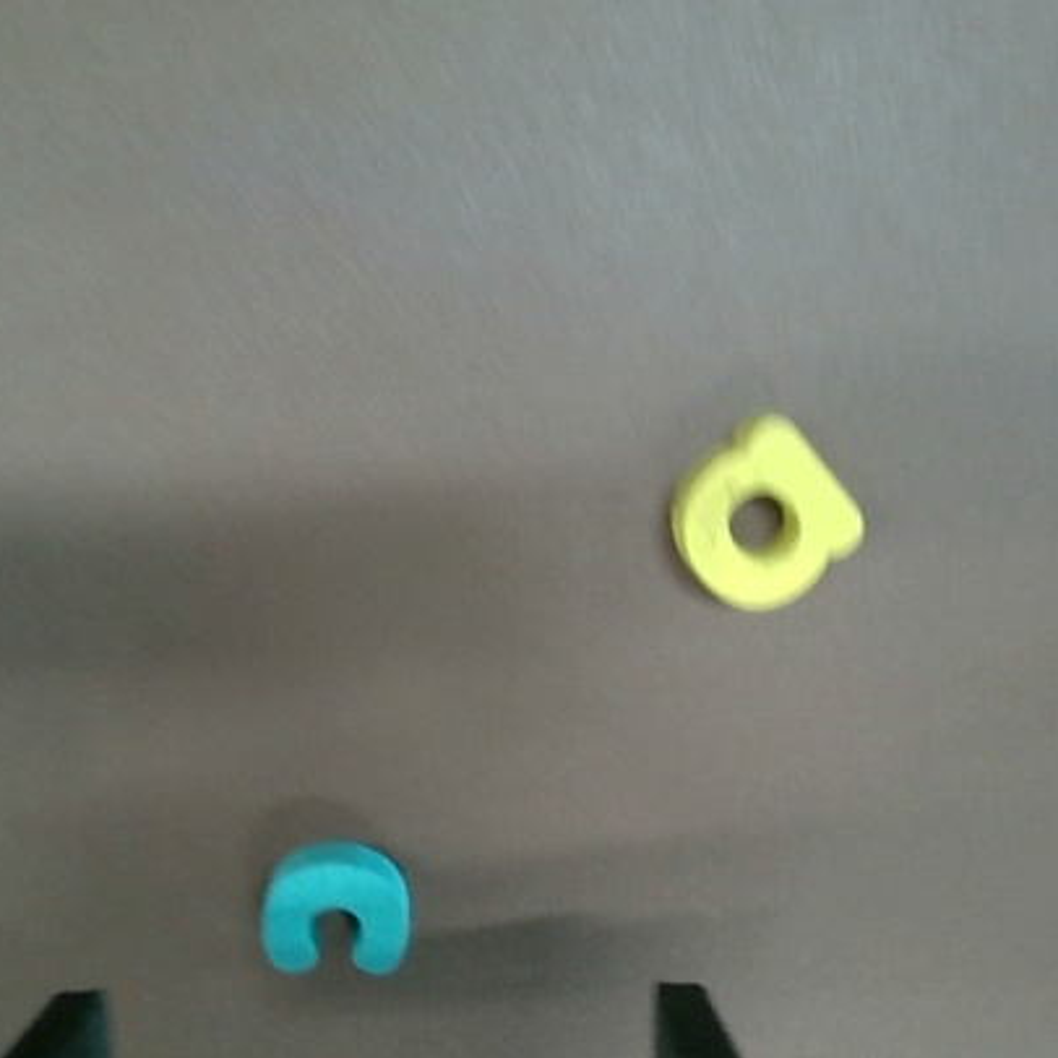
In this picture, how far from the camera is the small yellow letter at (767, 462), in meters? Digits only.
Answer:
0.151
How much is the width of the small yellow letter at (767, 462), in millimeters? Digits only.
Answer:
25
